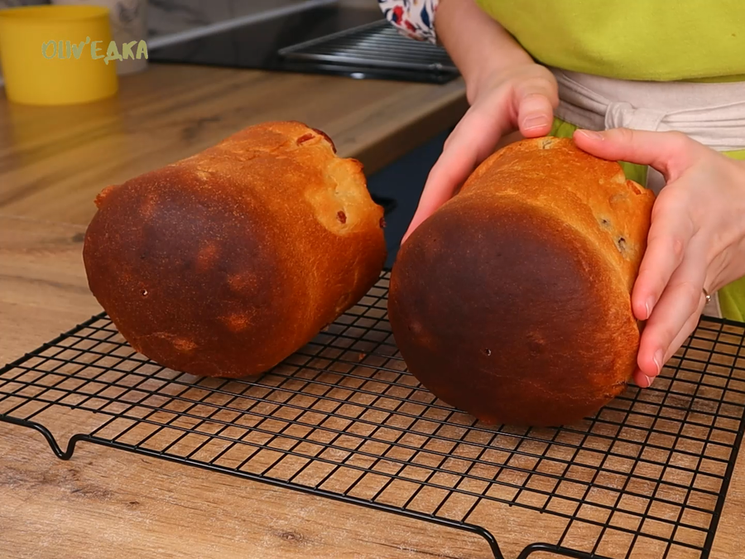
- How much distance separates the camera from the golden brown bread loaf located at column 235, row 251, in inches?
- 33.4 in
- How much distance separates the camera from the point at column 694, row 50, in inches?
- 39.1 in
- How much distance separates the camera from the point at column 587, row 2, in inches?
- 39.6 in
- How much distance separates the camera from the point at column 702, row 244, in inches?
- 34.3 in
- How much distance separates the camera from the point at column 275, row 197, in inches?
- 34.5 in
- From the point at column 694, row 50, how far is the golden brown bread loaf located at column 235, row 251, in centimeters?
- 34.5 cm
